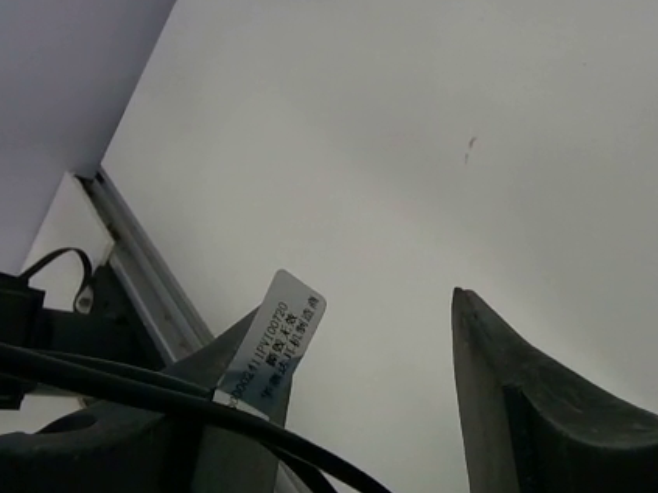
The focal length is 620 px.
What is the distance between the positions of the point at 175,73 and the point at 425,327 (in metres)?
0.389

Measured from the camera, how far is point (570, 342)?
0.228 m

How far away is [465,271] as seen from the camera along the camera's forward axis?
273 mm

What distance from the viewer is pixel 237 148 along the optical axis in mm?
453

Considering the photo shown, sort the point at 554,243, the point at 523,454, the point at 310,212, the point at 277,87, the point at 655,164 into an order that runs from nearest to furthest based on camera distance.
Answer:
the point at 523,454 → the point at 655,164 → the point at 554,243 → the point at 310,212 → the point at 277,87

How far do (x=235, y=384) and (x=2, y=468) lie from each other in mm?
50

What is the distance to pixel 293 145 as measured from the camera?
0.400 m

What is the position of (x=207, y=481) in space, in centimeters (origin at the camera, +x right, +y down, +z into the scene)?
(-1.5, 3.0, 8.2)

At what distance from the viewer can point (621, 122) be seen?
23.1 centimetres

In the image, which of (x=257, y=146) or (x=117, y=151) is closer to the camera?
(x=257, y=146)

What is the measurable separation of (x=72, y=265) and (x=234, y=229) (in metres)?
0.267

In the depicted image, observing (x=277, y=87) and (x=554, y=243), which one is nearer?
(x=554, y=243)

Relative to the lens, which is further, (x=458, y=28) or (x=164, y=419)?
(x=458, y=28)

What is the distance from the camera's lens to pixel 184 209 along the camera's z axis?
49.1cm

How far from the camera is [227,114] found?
0.475 m

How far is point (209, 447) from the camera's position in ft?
0.270

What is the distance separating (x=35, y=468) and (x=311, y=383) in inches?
11.52

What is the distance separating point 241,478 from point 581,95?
0.216 meters

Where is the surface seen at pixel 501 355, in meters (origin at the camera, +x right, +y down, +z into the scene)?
(0.029, 0.018, 0.100)

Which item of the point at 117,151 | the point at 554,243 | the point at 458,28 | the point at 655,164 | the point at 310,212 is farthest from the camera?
the point at 117,151

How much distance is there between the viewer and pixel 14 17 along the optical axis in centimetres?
60.9

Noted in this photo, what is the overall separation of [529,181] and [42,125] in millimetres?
568

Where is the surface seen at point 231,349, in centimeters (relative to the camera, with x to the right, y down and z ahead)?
(-1.7, 1.8, 11.0)
